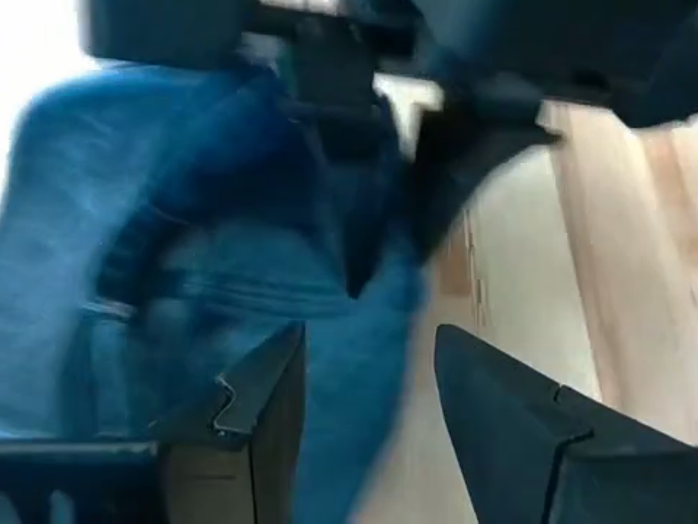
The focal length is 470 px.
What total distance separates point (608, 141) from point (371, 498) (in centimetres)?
20.2

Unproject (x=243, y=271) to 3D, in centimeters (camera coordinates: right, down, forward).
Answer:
(-4.4, 0.4, 19.7)

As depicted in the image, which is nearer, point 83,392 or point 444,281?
point 83,392

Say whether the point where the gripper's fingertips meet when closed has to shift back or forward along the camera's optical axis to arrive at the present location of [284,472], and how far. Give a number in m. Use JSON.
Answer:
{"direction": "back", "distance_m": 0.028}

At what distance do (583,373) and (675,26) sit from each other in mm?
130

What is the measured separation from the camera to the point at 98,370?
17.7cm

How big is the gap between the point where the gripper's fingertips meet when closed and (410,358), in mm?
83

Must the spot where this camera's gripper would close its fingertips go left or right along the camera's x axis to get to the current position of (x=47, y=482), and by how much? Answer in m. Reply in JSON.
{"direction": "left", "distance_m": 0.030}

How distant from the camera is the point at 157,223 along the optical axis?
0.663ft

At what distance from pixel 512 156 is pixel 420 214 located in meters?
0.038

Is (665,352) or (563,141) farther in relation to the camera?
(563,141)

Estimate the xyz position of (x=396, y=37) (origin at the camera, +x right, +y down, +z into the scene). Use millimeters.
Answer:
(14, -67, 140)

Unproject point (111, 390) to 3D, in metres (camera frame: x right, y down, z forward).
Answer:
(-0.089, 0.048, 0.173)

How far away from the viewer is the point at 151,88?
193 mm

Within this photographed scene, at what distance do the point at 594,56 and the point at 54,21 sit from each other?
1.172 feet

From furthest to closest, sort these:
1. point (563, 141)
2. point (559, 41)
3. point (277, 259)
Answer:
point (563, 141), point (277, 259), point (559, 41)

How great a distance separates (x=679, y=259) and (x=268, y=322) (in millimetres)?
177

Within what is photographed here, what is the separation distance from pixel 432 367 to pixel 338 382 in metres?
0.038

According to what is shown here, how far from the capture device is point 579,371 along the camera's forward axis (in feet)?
0.600

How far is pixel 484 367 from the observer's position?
0.082m

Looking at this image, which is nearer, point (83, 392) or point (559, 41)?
point (559, 41)

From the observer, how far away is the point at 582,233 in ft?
0.698

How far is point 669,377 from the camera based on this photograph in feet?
0.590

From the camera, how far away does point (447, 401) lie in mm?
97

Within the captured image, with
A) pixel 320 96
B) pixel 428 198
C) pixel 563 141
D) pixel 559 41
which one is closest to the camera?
pixel 559 41

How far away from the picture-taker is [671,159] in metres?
0.230

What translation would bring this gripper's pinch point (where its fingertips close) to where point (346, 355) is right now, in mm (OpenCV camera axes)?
(-8, 17, 74)
